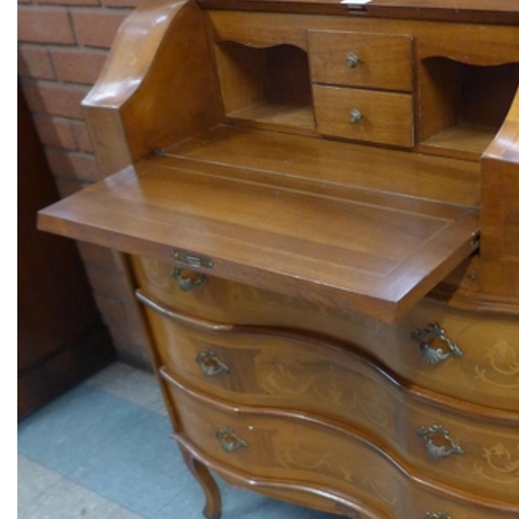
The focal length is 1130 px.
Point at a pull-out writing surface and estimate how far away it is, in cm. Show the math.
Pixel: (276, 229)
Endpoints: (44, 210), (464, 257)
Apparent size = √((464 − 44)² + (257 − 210)²) = 423 px
True size ≈ 54.3 cm
Distance = focal length × true size / apparent size = 1130 × 54.3 / 423 = 145.1 cm
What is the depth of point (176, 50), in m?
1.71
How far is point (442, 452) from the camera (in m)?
1.58
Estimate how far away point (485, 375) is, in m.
1.49
